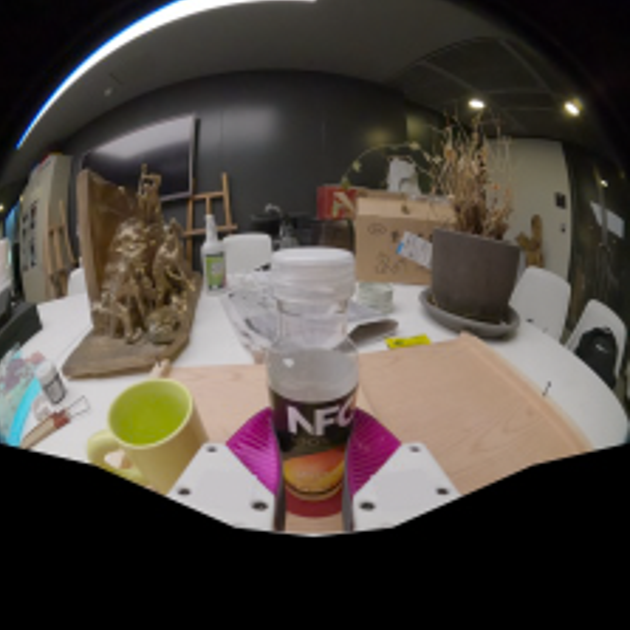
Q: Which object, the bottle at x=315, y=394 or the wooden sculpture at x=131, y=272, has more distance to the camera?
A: wooden sculpture
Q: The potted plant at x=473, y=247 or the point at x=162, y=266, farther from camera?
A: point at x=162, y=266
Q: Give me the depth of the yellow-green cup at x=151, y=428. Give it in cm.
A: 17.2
